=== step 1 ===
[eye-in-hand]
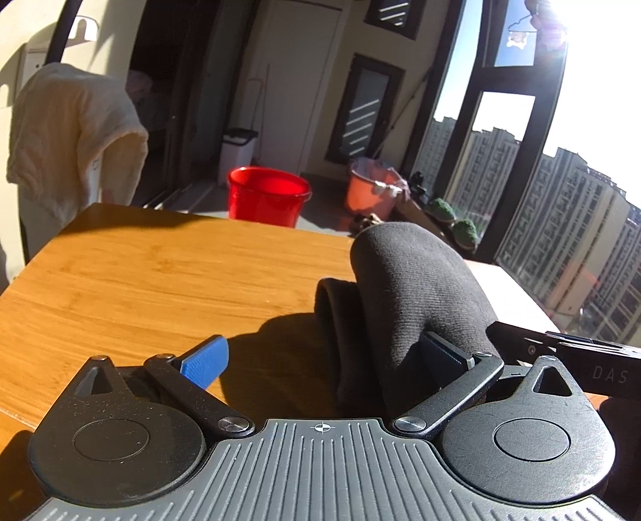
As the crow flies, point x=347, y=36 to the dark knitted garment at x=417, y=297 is 2505 mm.
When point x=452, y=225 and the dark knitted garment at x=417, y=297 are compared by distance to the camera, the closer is the dark knitted garment at x=417, y=297.
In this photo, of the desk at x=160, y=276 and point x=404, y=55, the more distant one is point x=404, y=55.
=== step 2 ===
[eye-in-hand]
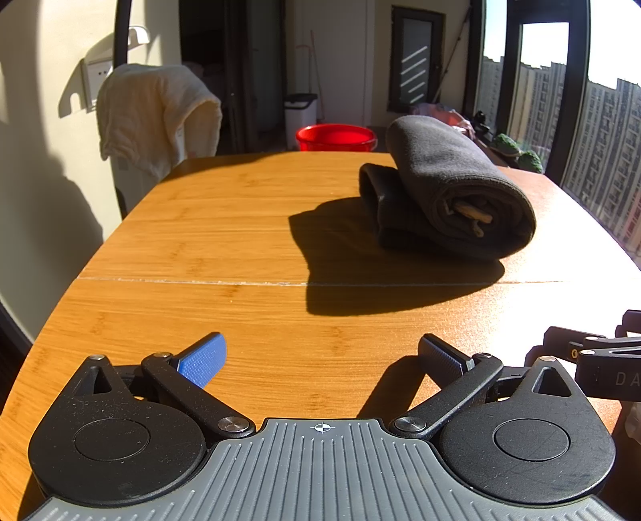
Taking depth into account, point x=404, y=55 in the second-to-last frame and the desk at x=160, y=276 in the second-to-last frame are 2614 mm apart.
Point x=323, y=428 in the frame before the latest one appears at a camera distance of 60 mm.
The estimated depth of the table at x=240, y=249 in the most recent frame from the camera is 232 mm.
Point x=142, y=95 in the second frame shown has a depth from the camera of 312 mm.
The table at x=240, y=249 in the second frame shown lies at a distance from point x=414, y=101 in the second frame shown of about 2549 mm.
